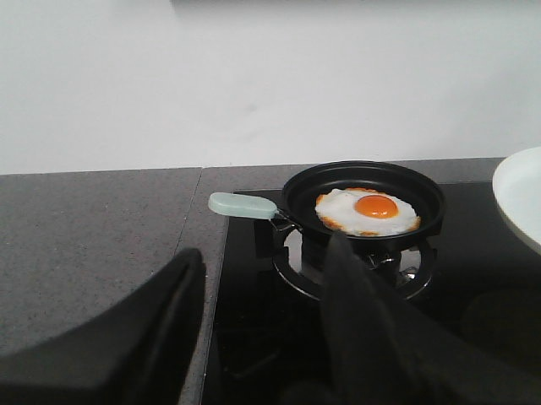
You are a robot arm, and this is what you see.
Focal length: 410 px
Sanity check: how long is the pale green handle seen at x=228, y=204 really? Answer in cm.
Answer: Approx. 6 centimetres.
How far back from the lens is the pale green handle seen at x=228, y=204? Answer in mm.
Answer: Approx. 367 millimetres.
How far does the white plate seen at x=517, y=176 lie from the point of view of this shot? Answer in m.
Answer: Approx. 0.40 metres.
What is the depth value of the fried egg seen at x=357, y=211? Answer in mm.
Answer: Approx. 428 millimetres.
